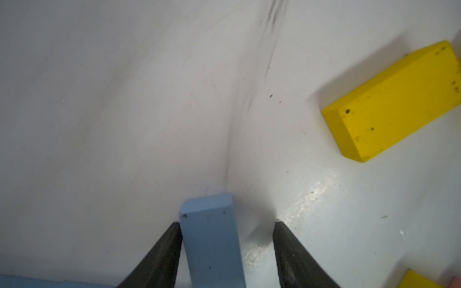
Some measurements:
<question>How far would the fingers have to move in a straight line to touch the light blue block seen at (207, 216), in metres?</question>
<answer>Something like 0.023 metres.</answer>
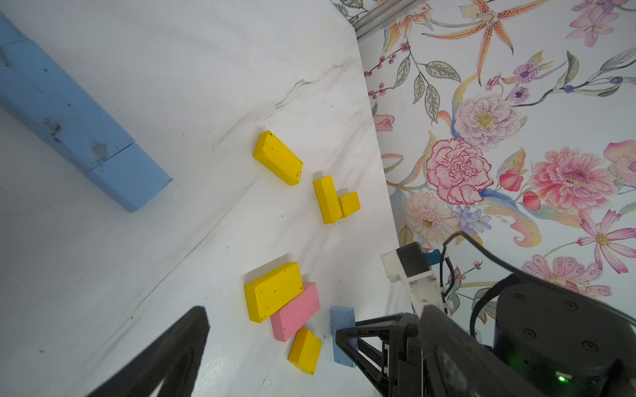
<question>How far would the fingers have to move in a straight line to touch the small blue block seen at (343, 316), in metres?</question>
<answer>Something like 0.213 metres.</answer>
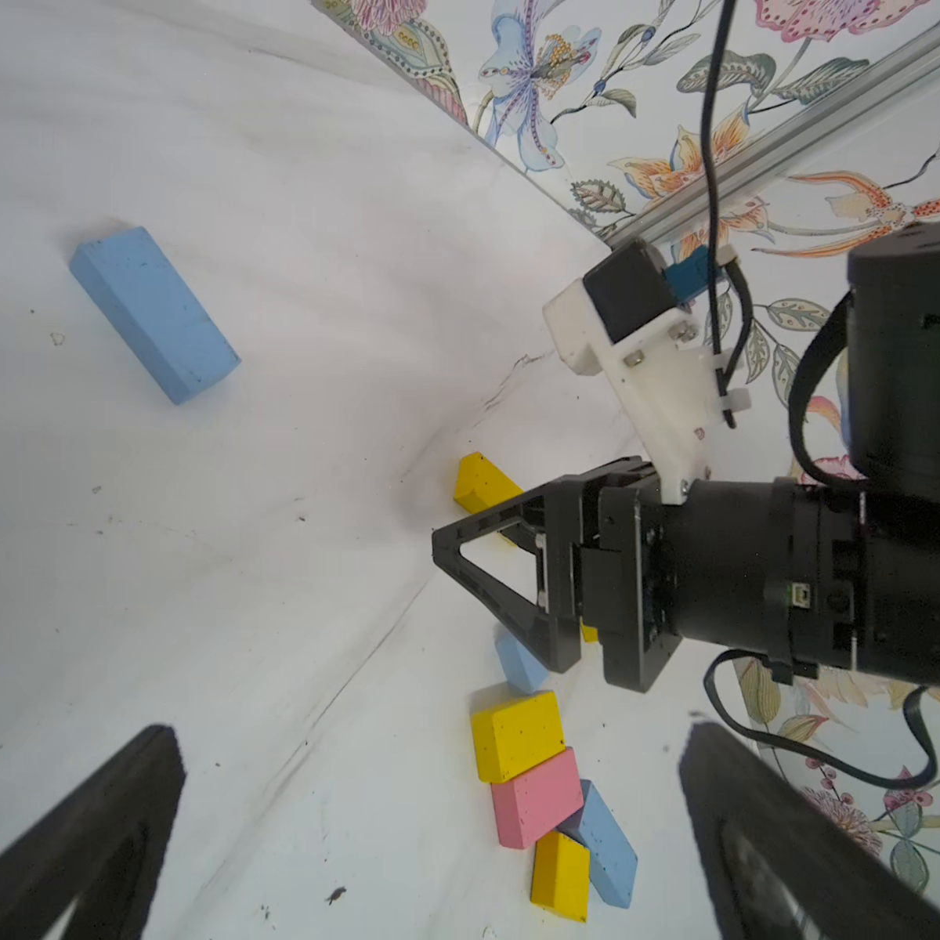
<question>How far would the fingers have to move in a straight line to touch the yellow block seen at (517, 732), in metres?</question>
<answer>Something like 0.199 metres.</answer>
